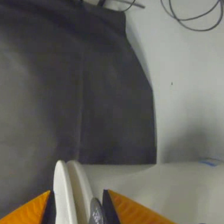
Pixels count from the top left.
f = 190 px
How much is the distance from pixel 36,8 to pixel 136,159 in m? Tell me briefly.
About 0.691 m.

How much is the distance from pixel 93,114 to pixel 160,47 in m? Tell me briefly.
About 0.318 m.

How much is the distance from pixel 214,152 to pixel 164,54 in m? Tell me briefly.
About 0.350 m.

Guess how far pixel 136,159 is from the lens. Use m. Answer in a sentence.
It's roughly 0.575 m from the lens.

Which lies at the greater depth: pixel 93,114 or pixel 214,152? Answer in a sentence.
That's pixel 93,114.

